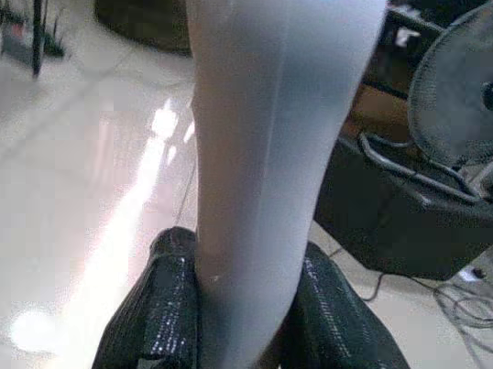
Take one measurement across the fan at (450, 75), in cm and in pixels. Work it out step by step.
Actual size ≈ 40.1 cm
Endpoints: (450, 24), (450, 166)
Size in the image = 166 − 24 = 142 px
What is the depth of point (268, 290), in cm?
6.4
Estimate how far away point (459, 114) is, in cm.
98.6
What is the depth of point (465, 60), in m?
0.92
